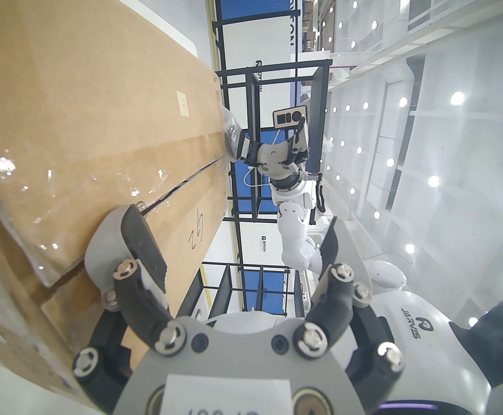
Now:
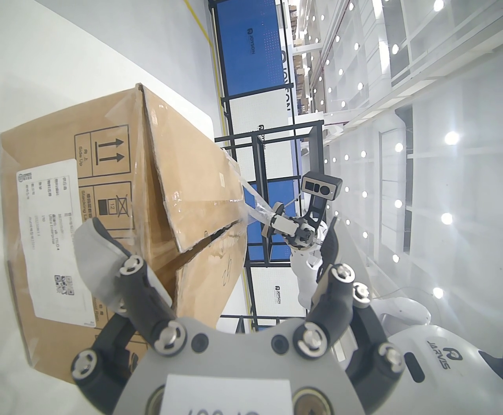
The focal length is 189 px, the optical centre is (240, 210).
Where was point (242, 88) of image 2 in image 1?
[239, 11]
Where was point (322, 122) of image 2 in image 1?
[330, 61]
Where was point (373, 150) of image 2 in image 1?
[376, 102]
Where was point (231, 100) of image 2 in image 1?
[224, 26]
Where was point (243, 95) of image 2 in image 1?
[240, 20]
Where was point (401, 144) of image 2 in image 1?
[406, 98]
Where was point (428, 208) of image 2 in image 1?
[418, 170]
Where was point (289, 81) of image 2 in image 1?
[295, 8]
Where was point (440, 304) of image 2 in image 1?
[409, 259]
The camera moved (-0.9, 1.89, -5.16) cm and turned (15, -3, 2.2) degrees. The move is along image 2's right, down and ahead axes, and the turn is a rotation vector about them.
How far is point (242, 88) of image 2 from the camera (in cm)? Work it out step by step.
Same point in image 1: (239, 11)
Lens distortion: too large to triangulate
Depth by eye: about 294.0 cm
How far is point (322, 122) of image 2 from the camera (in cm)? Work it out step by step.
Same point in image 1: (330, 61)
Lens distortion: too large to triangulate
Depth by eye: about 89.7 cm
